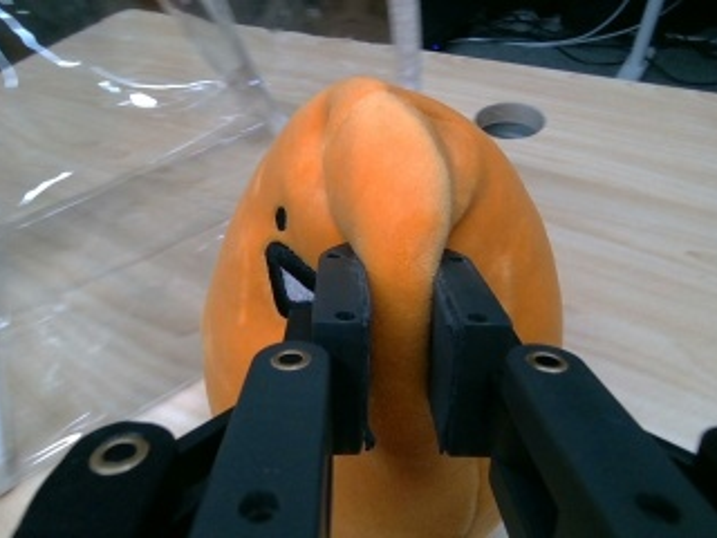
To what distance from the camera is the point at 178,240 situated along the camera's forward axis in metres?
0.311

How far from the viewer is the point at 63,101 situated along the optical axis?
0.467 m

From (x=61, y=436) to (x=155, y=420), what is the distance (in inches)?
1.80

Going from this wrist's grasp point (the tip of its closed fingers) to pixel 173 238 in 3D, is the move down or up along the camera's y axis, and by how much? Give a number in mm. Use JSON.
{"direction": "up", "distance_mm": 26}

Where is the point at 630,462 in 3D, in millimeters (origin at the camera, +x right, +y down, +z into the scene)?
(30, 21, 53)

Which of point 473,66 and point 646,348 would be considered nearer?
point 646,348

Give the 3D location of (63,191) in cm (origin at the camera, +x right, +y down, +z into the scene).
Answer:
(-22.3, -5.9, 36.3)

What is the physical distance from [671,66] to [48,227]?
6.179 feet

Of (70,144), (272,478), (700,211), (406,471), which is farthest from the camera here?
(70,144)

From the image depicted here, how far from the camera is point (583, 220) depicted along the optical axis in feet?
0.934

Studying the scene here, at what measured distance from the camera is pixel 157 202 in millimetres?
340

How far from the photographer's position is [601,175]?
0.309 metres

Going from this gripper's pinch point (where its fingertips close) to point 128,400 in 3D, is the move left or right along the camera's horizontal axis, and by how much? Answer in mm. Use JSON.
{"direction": "left", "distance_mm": 120}

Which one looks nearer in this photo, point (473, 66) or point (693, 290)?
point (693, 290)

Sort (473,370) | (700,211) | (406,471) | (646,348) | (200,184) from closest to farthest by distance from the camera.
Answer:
1. (473,370)
2. (406,471)
3. (646,348)
4. (700,211)
5. (200,184)

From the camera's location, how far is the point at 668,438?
19.8cm

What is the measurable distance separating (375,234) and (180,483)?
0.055 m

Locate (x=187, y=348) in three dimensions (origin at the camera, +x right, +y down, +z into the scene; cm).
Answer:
(-8.9, 4.1, 25.3)

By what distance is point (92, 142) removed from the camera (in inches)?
16.06

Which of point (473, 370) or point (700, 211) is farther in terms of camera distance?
point (700, 211)

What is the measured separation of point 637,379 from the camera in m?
0.216

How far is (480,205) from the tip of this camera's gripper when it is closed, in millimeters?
36

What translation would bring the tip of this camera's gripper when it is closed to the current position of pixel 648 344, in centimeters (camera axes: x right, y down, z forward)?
(12.8, 2.8, 11.5)

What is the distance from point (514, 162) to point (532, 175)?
18 millimetres

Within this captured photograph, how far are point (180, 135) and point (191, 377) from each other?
0.237 meters

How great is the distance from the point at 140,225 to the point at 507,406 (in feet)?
1.015

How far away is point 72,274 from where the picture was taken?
0.300 meters
